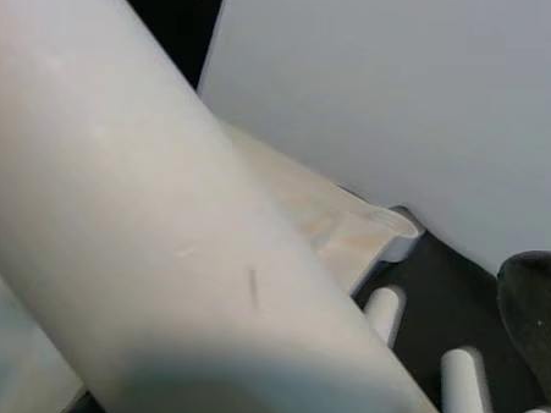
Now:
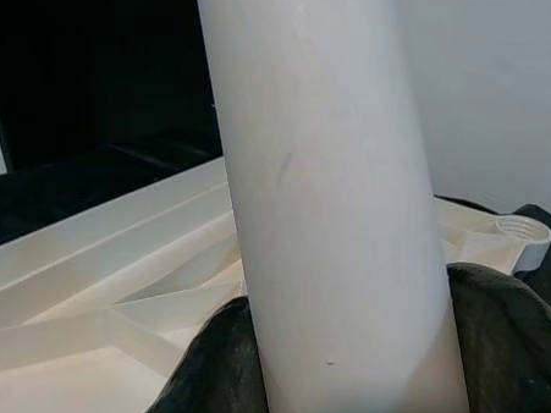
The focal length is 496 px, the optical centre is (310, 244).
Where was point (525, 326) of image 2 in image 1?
on the gripper
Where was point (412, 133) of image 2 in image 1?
moved
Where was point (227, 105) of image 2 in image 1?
moved
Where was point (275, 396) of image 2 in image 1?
moved
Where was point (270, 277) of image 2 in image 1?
moved
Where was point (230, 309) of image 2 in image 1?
on the gripper
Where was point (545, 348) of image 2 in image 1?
on the gripper
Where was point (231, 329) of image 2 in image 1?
on the gripper
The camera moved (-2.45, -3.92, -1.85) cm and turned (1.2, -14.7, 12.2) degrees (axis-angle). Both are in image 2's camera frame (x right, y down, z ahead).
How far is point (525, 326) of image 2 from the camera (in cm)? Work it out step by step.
Same point in image 1: it moves with the camera, so can't triangulate
Depth by eye ≈ 6.6 cm
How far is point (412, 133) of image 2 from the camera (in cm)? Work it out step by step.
Same point in image 1: it moved, so can't triangulate
Depth by eye ≈ 7.7 cm
